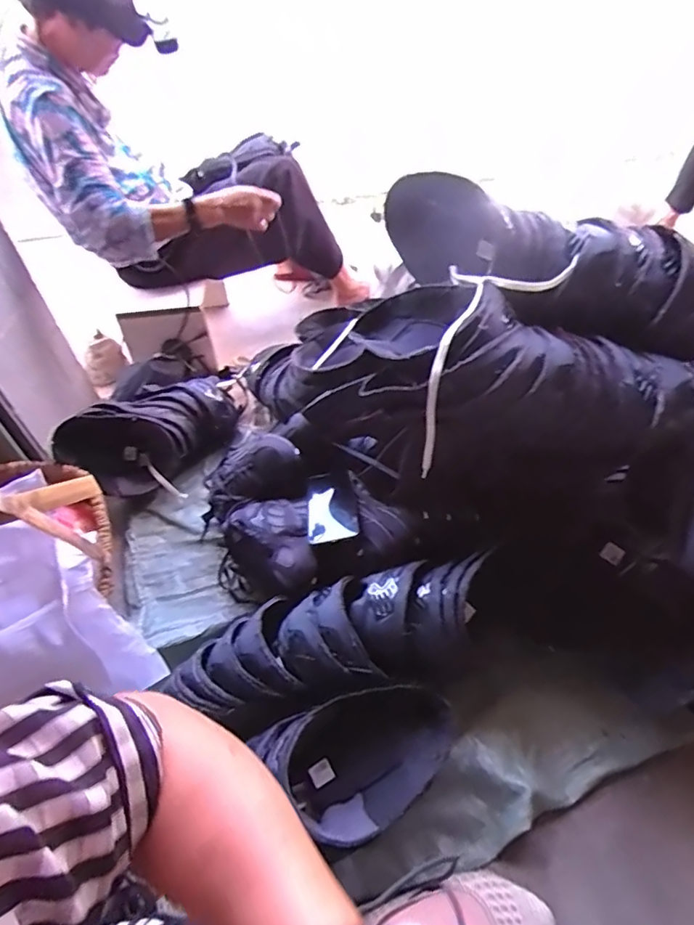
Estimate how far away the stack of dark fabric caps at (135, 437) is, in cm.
109.2
